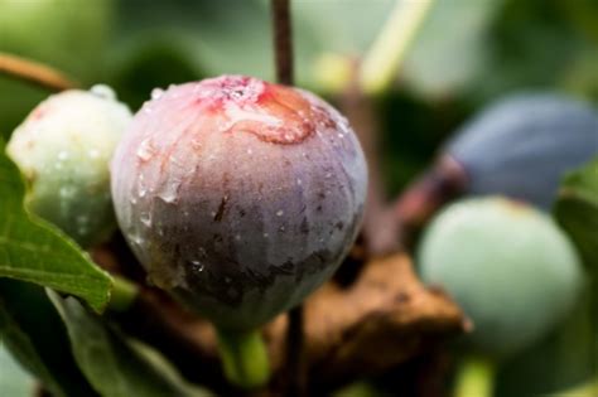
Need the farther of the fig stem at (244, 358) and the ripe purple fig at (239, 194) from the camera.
The fig stem sits farther back.

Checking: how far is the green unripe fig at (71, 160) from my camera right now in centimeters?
Maybe 32.4 centimeters.

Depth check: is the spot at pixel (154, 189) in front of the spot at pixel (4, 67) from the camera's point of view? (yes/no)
Yes

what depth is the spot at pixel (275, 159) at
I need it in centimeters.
I'd say 29.6 centimeters.

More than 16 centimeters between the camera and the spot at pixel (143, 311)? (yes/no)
Yes

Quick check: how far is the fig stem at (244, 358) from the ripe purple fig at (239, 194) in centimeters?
~5.6 centimeters

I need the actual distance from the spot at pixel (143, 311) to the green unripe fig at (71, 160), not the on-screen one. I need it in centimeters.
The distance is about 4.3 centimeters.

